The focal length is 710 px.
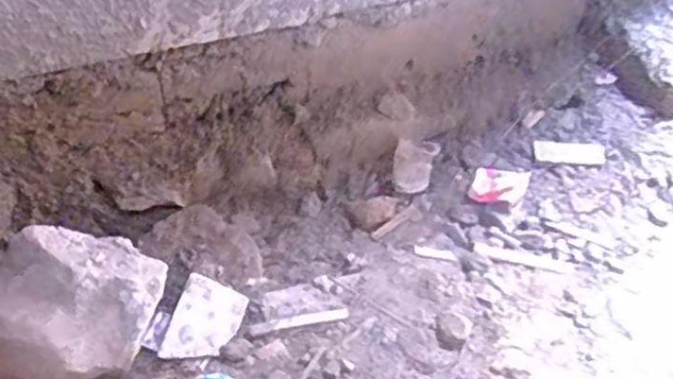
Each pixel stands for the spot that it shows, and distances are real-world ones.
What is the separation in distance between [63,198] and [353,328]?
0.516 metres

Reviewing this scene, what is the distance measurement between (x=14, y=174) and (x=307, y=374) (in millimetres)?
574

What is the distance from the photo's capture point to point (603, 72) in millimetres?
1506

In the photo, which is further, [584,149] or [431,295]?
[584,149]

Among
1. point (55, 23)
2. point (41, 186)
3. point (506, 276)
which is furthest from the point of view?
point (506, 276)

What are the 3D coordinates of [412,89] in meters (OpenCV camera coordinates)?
(0.138, -0.191, 1.411)

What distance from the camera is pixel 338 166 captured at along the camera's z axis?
130.5cm

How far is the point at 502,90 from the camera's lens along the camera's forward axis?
1.475 m

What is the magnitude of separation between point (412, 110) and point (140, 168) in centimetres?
51.3

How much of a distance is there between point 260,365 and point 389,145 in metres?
0.505

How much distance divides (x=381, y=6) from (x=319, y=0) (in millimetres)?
138

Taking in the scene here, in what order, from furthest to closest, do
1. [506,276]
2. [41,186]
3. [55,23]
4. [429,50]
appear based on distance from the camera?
[429,50] > [506,276] > [41,186] > [55,23]

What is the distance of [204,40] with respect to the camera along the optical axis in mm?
1113

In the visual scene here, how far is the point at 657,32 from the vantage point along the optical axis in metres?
1.521

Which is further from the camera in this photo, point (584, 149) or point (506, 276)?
point (584, 149)

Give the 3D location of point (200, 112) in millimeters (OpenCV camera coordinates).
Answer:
(-241, -136, 1233)

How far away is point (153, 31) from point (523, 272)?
0.729m

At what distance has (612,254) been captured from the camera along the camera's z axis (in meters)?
1.308

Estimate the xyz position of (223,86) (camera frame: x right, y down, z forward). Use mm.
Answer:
(-199, -180, 1226)

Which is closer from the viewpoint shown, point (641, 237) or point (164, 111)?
point (164, 111)

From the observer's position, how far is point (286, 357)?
3.543 ft

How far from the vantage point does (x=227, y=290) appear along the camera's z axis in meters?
1.122

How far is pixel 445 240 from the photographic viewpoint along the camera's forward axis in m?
1.300
